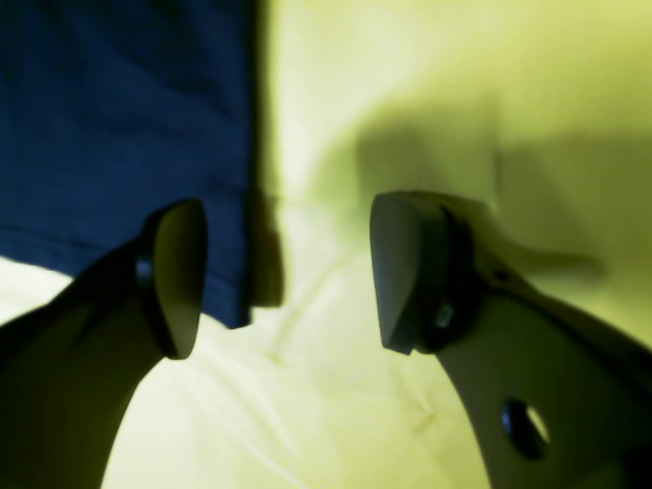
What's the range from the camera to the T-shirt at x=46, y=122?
183 millimeters.

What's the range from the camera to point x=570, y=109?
110 millimeters.

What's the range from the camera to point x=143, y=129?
162 millimeters.

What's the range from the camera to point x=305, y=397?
169 millimeters.

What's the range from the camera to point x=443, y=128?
122 millimeters.

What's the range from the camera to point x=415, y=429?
152 millimeters.

